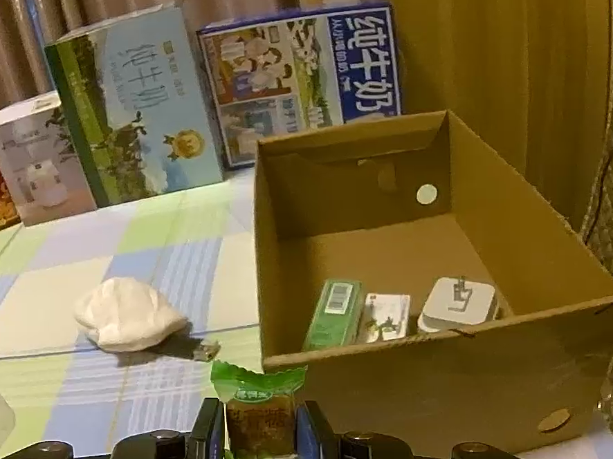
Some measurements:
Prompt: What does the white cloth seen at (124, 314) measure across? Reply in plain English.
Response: The physical width of the white cloth seen at (124, 314) comes out to 0.082 m.

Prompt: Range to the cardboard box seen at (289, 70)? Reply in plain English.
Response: The distance between the lens and the cardboard box seen at (289, 70) is 0.701 m.

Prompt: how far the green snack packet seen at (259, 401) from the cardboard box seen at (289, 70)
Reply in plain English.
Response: Measured point to point, the green snack packet seen at (259, 401) and the cardboard box seen at (289, 70) are 0.659 m apart.

